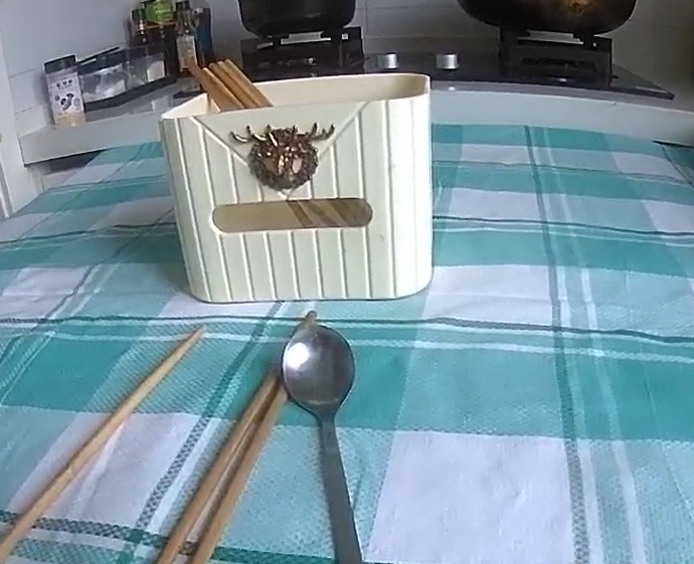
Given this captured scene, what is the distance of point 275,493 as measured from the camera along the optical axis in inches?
9.55

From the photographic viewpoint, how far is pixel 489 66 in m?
0.998

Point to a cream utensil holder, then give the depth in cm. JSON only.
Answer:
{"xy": [307, 190], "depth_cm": 35.9}

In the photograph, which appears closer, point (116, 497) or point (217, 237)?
point (116, 497)

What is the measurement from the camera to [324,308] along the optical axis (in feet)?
1.253

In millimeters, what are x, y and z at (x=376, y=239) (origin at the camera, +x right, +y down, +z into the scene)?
(17, -25, 368)

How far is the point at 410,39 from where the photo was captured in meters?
1.291

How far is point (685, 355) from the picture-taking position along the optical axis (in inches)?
12.19

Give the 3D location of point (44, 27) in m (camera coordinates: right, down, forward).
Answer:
(-0.530, -0.483, 0.947)

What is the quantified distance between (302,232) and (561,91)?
0.568 m

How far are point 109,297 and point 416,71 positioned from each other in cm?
65.2

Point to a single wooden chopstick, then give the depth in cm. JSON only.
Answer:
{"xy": [54, 488], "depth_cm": 24.8}

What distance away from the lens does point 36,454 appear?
278mm

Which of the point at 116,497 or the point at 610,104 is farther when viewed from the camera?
the point at 610,104

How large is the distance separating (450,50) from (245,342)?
44.07 inches

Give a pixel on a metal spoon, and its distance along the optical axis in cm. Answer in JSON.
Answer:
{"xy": [337, 466], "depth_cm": 25.2}

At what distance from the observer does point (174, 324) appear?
0.381 m

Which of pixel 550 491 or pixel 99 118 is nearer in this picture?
pixel 550 491

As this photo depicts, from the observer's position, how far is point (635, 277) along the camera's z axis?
39.1cm

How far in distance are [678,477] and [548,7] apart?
0.836m
